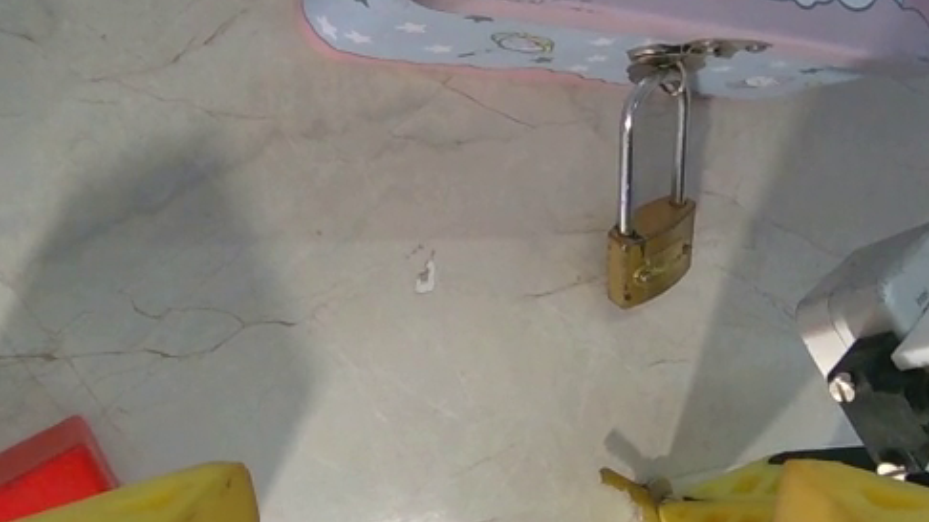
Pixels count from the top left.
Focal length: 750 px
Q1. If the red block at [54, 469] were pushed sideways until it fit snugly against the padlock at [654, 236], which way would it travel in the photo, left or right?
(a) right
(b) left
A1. (a)

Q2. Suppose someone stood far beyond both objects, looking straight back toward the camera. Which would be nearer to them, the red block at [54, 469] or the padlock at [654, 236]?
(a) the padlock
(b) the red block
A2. (a)

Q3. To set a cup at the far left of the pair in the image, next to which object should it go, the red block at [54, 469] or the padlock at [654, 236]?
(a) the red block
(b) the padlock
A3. (a)

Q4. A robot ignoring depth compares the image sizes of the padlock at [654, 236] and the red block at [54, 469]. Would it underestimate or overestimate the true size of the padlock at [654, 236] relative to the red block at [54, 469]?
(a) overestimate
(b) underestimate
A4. (b)

